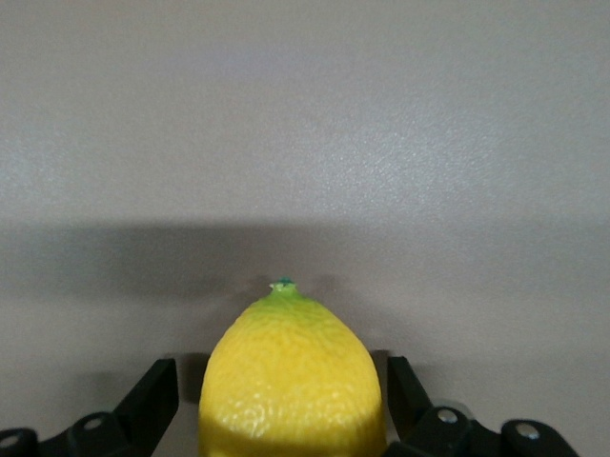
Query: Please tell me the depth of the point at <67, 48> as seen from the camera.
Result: 5.6 inches
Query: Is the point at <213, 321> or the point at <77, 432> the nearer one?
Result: the point at <77, 432>
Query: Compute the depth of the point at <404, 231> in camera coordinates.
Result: 5.8 inches
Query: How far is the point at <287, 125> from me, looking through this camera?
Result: 5.7 inches
